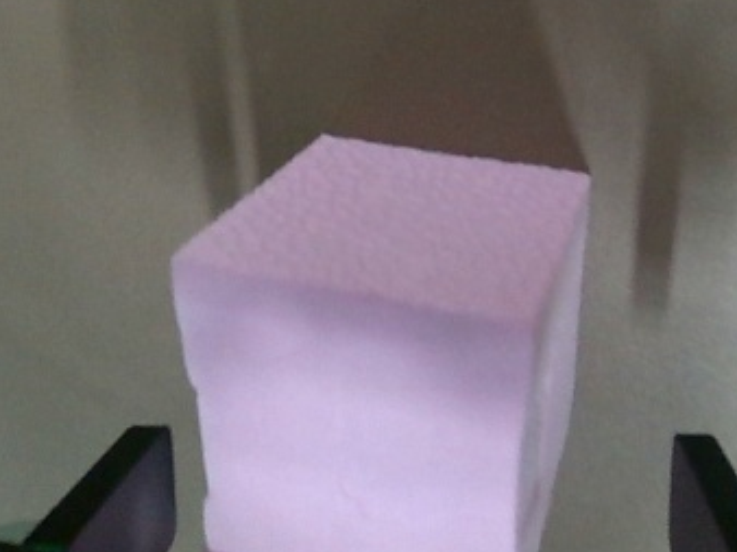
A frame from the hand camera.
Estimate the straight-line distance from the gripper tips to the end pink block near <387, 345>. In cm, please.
5.0 centimetres

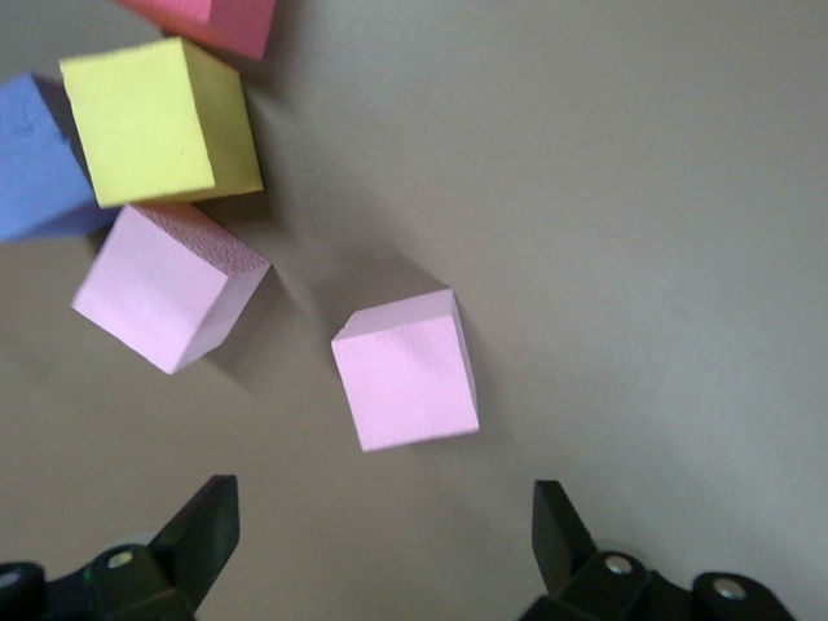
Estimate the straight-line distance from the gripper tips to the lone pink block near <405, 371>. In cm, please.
8.0 centimetres

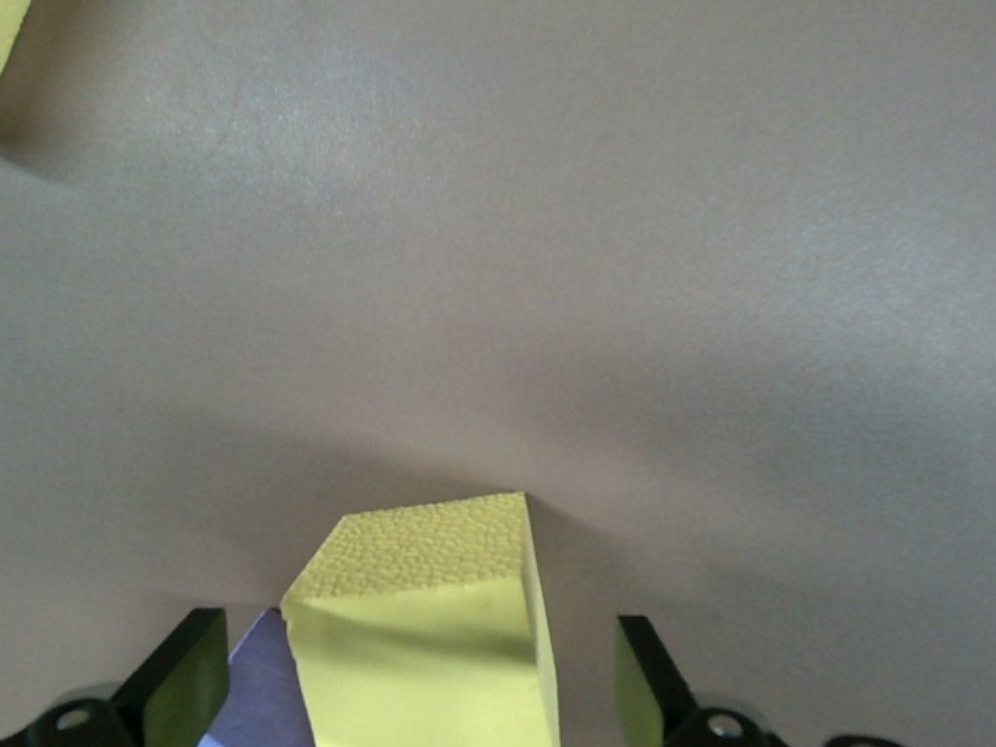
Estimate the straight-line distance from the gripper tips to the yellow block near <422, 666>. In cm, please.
1.0 centimetres

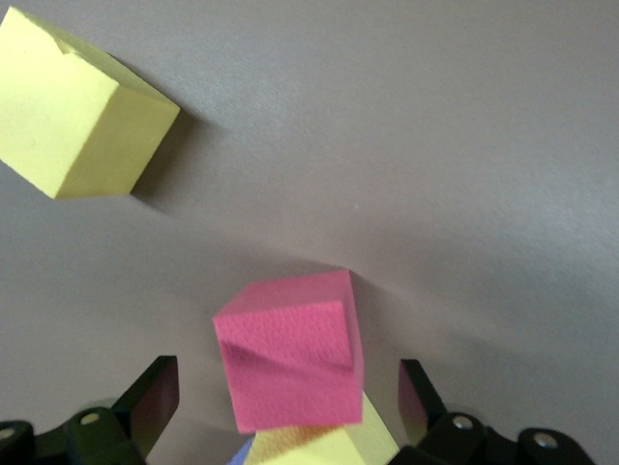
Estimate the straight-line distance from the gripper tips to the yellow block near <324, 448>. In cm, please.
4.4 centimetres

